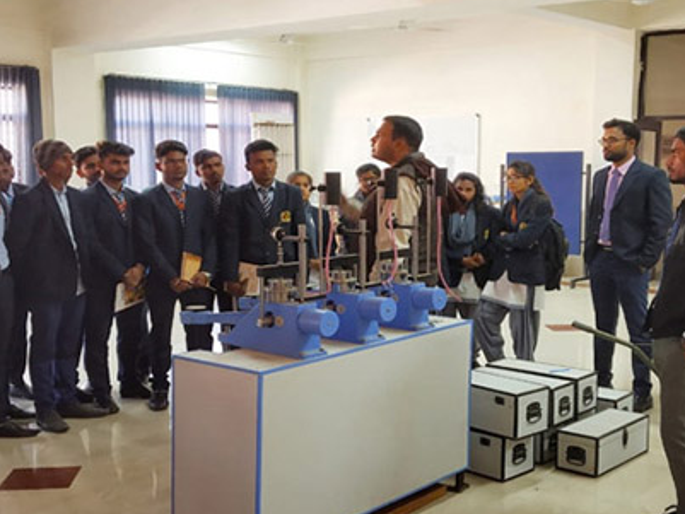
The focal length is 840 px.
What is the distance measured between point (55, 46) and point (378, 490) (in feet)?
21.8

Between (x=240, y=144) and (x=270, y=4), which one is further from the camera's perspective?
(x=240, y=144)

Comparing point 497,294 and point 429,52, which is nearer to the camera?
point 497,294

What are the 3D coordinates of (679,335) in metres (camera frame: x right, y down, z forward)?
(1.11, 0.26, 2.86)

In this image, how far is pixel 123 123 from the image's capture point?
361 inches

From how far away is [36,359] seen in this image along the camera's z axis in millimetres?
4087

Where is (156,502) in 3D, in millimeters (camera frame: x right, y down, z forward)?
(-728, 962, 3260)

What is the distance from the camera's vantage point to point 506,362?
4148 millimetres

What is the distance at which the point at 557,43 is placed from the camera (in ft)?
32.2

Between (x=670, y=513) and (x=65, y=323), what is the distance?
2.92 m

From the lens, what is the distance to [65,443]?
3.93 m

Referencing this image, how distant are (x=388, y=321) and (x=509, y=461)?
93 cm

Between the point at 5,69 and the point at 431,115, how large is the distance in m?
5.26

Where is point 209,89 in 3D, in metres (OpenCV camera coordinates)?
(-1.66, -2.09, 10.46)

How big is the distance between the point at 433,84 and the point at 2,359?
7879 mm

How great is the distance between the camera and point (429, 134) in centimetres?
1091

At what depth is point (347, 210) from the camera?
3.83 metres

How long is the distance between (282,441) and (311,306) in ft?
1.44

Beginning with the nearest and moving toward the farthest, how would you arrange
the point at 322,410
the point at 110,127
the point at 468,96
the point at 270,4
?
the point at 322,410
the point at 270,4
the point at 110,127
the point at 468,96

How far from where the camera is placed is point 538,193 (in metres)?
4.59

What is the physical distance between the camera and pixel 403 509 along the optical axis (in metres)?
3.15

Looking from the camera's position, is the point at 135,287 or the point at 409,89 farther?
the point at 409,89

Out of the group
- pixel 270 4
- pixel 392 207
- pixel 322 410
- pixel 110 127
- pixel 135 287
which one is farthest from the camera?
pixel 110 127
